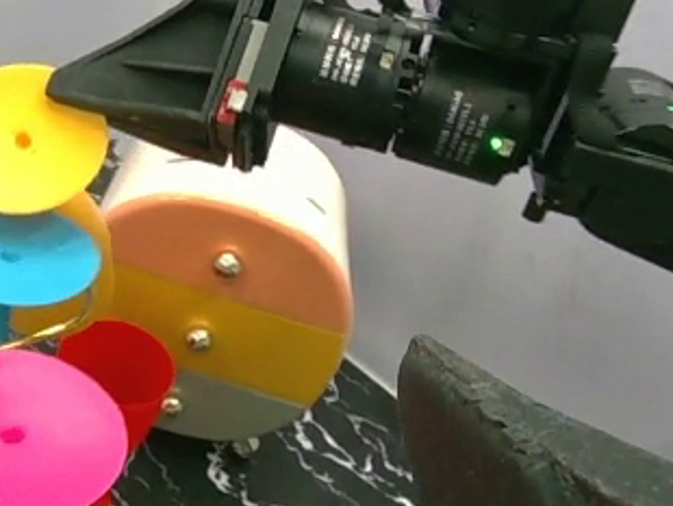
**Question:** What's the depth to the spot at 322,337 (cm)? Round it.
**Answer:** 67 centimeters

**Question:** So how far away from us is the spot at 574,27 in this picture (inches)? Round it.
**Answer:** 14 inches

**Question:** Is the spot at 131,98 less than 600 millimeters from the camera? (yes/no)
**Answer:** Yes

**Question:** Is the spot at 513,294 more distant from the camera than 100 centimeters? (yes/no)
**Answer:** No

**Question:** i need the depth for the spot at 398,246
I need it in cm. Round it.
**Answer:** 92 centimeters

